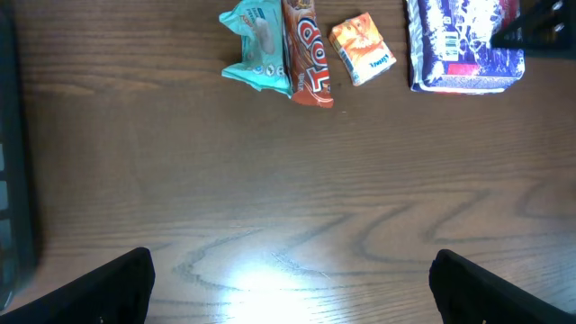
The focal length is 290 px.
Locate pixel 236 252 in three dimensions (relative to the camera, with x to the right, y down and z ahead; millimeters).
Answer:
(-64, 106, 346)

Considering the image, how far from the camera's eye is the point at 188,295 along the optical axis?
337mm

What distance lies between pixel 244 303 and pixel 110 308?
11.60 inches

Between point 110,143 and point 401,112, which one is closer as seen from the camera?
point 110,143

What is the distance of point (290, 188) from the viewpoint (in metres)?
0.356

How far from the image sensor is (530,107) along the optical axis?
1.312 ft

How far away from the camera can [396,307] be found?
1.204ft

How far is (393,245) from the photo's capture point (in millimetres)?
369

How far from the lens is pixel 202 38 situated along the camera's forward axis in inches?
13.76

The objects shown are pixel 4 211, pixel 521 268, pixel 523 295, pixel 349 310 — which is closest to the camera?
pixel 523 295

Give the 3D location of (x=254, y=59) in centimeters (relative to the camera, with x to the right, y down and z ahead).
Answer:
(-3.9, -11.2, 31.7)

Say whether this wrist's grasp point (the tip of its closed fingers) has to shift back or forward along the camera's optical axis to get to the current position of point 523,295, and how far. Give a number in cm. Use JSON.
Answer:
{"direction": "back", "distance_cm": 3.1}

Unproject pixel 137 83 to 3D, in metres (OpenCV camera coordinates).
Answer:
(-0.178, -0.093, 0.339)

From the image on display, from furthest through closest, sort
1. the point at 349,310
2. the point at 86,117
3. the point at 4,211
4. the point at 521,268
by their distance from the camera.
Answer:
the point at 521,268, the point at 349,310, the point at 86,117, the point at 4,211

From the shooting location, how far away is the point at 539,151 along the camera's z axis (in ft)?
1.310

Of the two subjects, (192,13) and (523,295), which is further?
(192,13)

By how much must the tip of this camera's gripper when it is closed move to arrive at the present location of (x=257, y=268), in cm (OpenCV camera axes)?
(-3.8, 9.3, 25.3)

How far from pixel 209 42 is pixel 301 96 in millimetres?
132

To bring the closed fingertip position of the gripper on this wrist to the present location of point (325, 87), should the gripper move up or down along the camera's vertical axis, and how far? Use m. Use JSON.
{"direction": "up", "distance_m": 0.117}

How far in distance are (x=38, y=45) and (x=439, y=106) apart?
488 mm

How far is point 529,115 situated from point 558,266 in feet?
0.691

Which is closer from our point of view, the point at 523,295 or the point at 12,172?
the point at 523,295

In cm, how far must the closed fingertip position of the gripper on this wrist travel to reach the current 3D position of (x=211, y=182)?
26.6

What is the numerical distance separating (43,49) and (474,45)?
488mm

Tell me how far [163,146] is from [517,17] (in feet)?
1.440

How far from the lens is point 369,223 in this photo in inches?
14.43

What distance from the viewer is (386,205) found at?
0.370 metres
